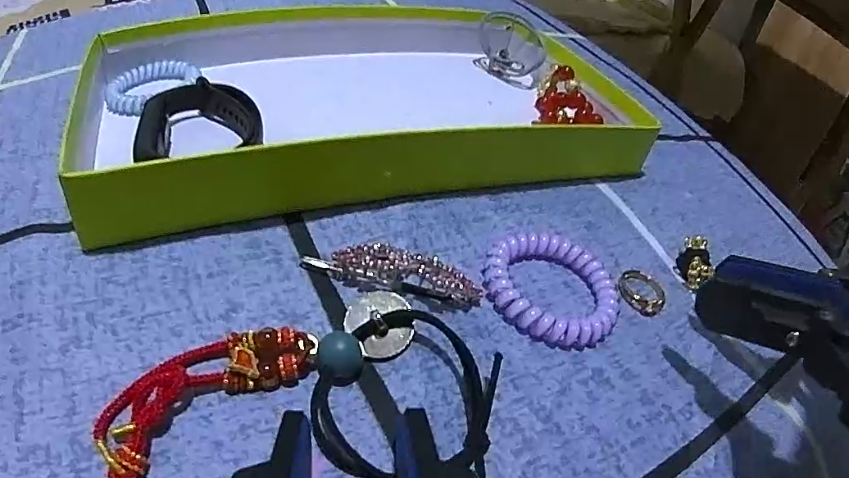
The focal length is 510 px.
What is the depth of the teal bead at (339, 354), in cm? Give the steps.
Physical size ≈ 1.5 cm
Endpoints: (339, 331), (339, 384)
Apparent size = 384 − 331 = 53 px
Depth = focal length × physical size / apparent size = 510 × 1.5 / 53 = 14.4 cm
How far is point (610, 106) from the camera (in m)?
0.252
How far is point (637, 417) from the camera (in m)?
0.142
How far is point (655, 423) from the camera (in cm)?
14.1
